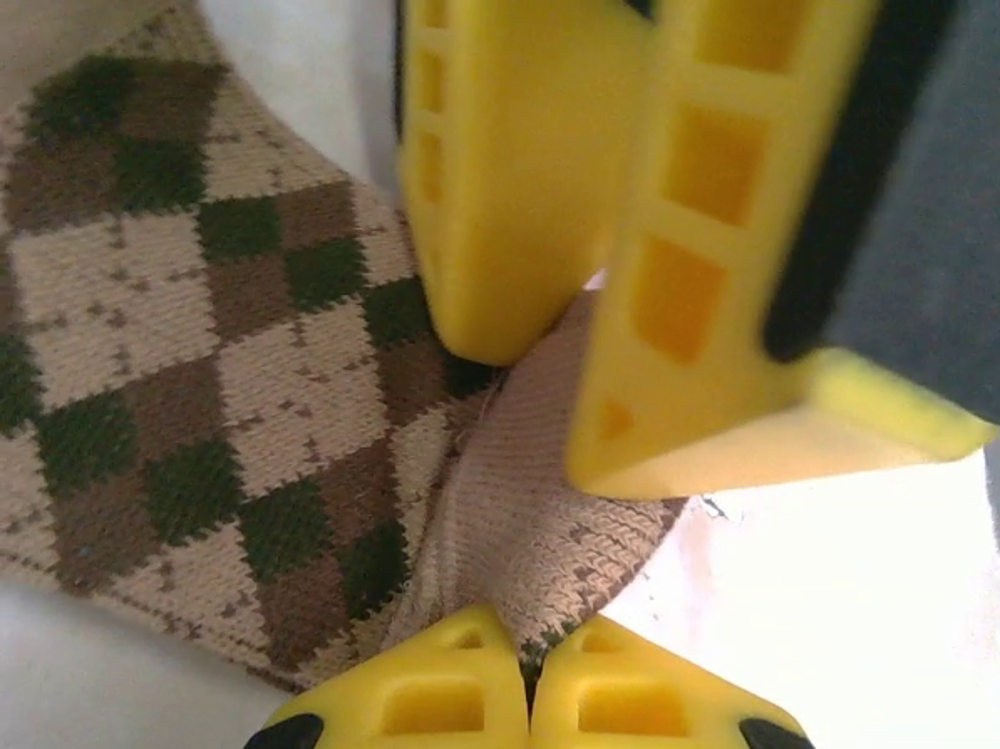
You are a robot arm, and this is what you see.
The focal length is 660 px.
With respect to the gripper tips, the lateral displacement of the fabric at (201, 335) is 4.9 cm left.
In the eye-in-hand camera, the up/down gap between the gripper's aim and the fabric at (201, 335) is 3.9 cm up.
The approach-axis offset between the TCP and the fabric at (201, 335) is 2.2 cm.
